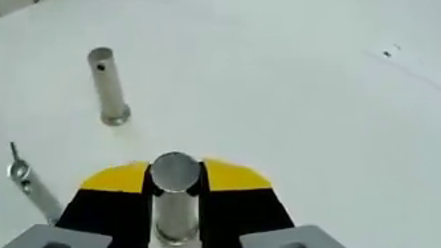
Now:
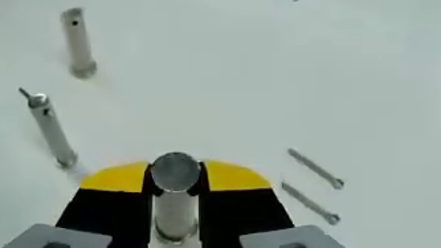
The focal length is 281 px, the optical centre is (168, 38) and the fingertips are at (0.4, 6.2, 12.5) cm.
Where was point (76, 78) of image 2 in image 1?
[107, 126]
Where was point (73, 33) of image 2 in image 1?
[100, 78]
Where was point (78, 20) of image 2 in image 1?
[106, 63]
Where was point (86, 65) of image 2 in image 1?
[118, 112]
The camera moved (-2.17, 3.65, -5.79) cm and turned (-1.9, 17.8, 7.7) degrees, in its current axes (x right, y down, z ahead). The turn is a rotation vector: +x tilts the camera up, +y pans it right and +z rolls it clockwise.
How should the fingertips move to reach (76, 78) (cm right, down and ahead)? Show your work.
Same point in image 1: (107, 126)
Lens distortion: small
With the camera's turn undone = (107, 126) rotated by (1.9, -17.8, -7.7) degrees = (21, 140)
Disparity in y = 140 - 78 = 62 px
Pixels from centre = 140 - 38 = 102 px
Depth = (focal length × move down - pixels from centre × move ahead) / disparity = (281 × 3.65 - 102 × (-5.79)) / 62 = (1025.65 - (-590.58)) / 62 = 1616.23 / 62 = 26.1 cm
Right of the camera ≈ -9.0 cm
Down from the camera ≈ 4.0 cm
Offset = (right, down, depth) - fingertips = (-9.0, 4.0, 26.1) - (0.4, 6.2, 12.5) = (-9.4, -2.2, 13.6) cm
Between the fingers? no
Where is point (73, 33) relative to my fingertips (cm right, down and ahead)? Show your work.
Same point in image 1: (100, 78)
Lens distortion: small
With the camera's turn undone = (100, 78) rotated by (1.9, -17.8, -7.7) degrees = (4, 89)
Disparity in x = 4 - 73 = -69 px
Pixels from centre = 4 - 168 = -164 px
Depth = (focal length × move right - pixels from centre × move ahead) / disparity = (281 × (-2.17) - (-164) × (-5.79)) / (-69) = (-609.77 - 949.56) / (-69) = -1559.33 / (-69) = 22.6 cm
Right of the camera ≈ -8.0 cm
Down from the camera ≈ -0.4 cm
Offset = (right, down, depth) - fingertips = (-8.0, -0.4, 22.6) - (0.4, 6.2, 12.5) = (-8.4, -6.6, 10.1) cm
Between the fingers? no
